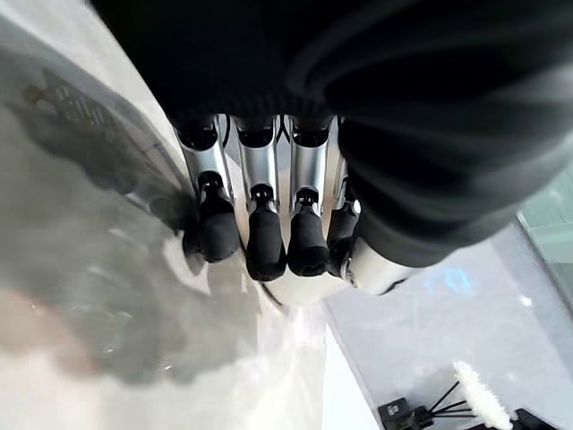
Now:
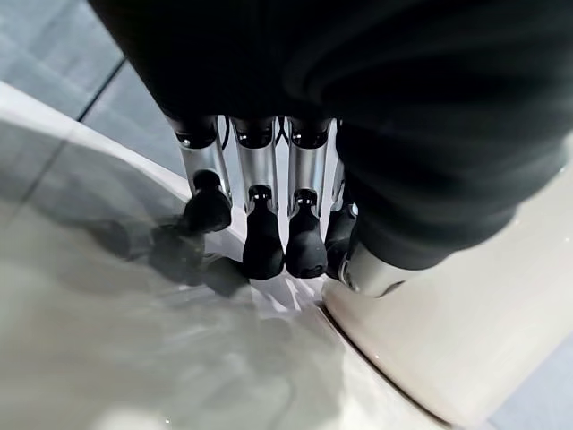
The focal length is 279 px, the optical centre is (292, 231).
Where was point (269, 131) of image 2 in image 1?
on the gripper
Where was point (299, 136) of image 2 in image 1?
on the gripper
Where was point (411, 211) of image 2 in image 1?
on the gripper
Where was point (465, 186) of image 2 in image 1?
on the gripper
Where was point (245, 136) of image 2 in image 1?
on the gripper
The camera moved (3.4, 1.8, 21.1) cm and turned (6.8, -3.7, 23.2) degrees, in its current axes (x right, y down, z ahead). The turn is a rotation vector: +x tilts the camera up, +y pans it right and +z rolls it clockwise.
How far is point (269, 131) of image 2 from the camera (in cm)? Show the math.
In image 1: it moves with the camera, so can't triangulate
Depth by eye ≈ 12.8 cm
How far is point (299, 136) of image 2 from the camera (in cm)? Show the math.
In image 1: it moves with the camera, so can't triangulate
Depth by eye ≈ 11.8 cm
